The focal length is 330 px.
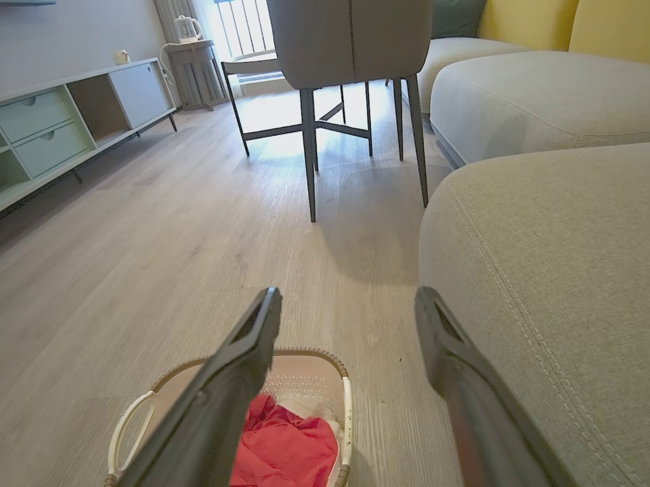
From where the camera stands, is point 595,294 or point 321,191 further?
point 321,191

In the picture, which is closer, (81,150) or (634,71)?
(634,71)

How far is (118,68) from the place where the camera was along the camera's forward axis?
2.108 m

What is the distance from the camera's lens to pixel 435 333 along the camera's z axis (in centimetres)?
8.6

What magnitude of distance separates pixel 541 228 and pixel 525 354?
0.447 ft

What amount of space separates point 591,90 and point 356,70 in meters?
0.578

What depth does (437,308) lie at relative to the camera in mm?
95

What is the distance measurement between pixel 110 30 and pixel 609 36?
3.209 m

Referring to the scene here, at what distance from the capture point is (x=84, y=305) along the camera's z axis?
990mm

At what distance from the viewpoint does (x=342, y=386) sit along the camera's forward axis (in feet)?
1.502

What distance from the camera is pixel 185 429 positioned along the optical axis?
6.5 centimetres

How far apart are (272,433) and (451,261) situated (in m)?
0.365

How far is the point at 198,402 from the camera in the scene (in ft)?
0.232

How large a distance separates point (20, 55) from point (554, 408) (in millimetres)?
2735

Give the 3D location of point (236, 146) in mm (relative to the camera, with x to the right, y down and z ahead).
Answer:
(-546, -606, 2108)

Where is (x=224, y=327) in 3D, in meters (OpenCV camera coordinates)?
(-0.236, 0.199, 0.805)

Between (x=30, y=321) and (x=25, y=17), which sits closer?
(x=30, y=321)

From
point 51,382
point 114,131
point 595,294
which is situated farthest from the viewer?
point 114,131

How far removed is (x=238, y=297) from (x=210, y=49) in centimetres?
304.6

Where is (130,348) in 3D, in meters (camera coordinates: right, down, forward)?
(-0.458, 0.247, 0.810)

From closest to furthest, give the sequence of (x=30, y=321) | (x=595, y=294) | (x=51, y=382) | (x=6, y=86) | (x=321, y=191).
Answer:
(x=595, y=294) → (x=51, y=382) → (x=30, y=321) → (x=321, y=191) → (x=6, y=86)

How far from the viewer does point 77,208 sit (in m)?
1.687

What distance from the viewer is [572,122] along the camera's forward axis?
61.0 cm
